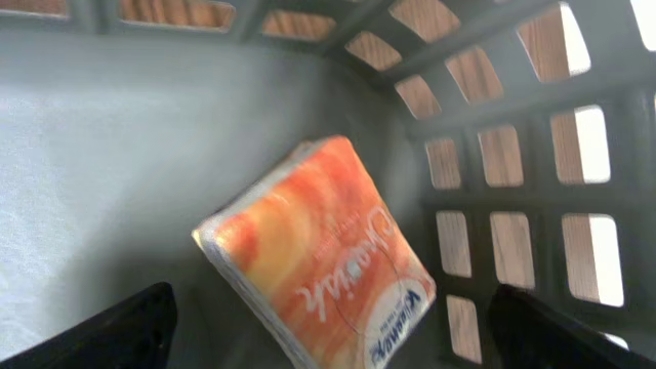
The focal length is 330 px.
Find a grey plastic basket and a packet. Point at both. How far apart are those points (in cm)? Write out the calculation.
Grey plastic basket: at (154, 113), depth ≈ 10.0 cm
Packet: at (303, 244), depth ≈ 9.7 cm
Difference across the image ≈ 6.0 cm
Depth difference = 10.0 − 9.7 = 0.3 cm
Straight-line distance = √(difference across the image² + depth difference²) = √(6.0² + 0.3²) = 6.0 cm
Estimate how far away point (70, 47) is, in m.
0.09
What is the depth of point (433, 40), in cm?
10.8
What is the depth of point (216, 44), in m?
0.10
